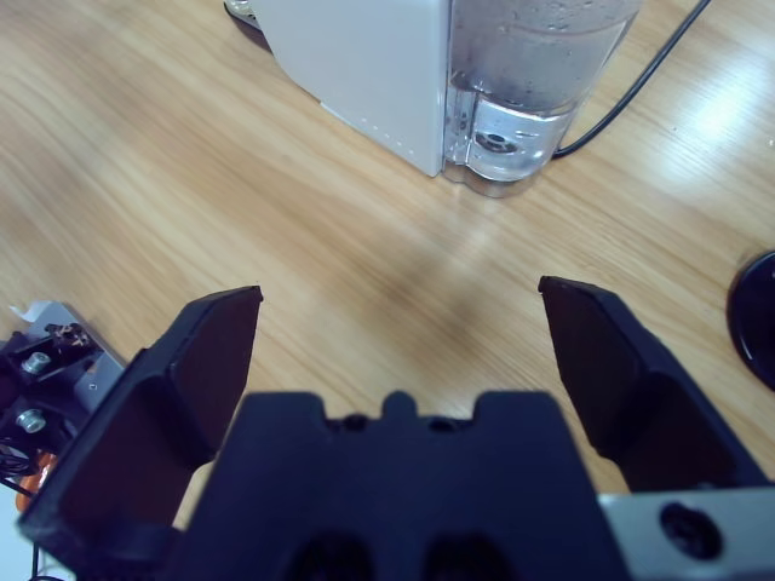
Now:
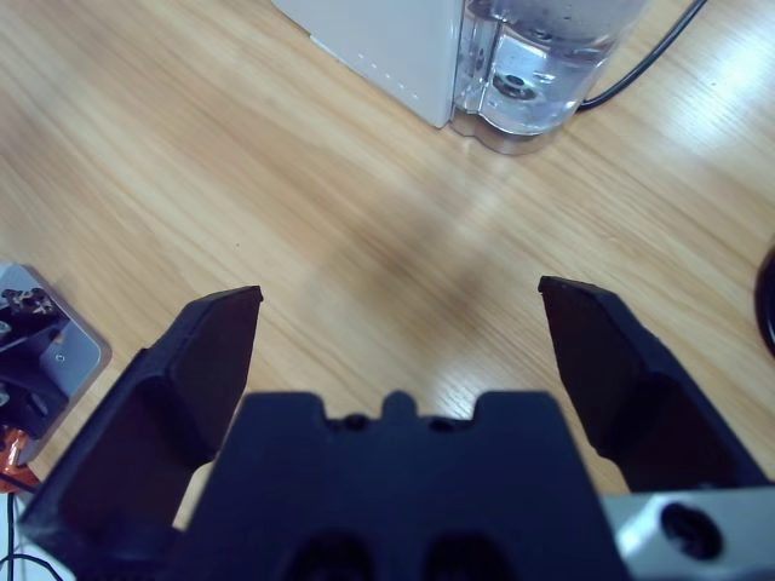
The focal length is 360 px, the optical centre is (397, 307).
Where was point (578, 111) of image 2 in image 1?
[553, 159]
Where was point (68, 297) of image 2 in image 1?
[102, 331]
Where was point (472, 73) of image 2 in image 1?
[458, 132]
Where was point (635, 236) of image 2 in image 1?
[611, 264]
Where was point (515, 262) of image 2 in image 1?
[504, 290]
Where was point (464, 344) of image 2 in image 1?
[461, 365]
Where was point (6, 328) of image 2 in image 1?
[46, 359]
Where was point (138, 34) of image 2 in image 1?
[170, 102]
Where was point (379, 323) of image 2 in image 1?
[383, 348]
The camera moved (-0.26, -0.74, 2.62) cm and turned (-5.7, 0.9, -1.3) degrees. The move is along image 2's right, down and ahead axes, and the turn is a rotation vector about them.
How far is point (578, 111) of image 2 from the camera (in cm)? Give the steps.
Same point in image 1: (553, 159)
Lens distortion: small
With the camera's turn undone = (553, 159) rotated by (5.7, -0.9, 1.3) degrees = (557, 120)
Shift in x = 557 - 578 = -21 px
Pixels from centre = 557 - 397 = 160 px
Depth = (focal length * move right - pixels from centre * move ahead) / shift = (360 * (-0.26) - 160 * 2.62) / (-21) = (-93.6 - 419.2) / (-21) = -512.8 / (-21) = 24.4 cm
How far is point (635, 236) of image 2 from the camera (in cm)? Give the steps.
Same point in image 1: (611, 264)
Lens distortion: small
With the camera's turn undone = (611, 264) rotated by (5.7, -0.9, 1.3) degrees = (608, 233)
Shift in x = 608 - 635 = -27 px
Pixels from centre = 608 - 397 = 211 px
Depth = (focal length * move right - pixels from centre * move ahead) / shift = (360 * (-0.26) - 211 * 2.62) / (-27) = (-93.6 - 552.82) / (-27) = -646.42 / (-27) = 23.9 cm
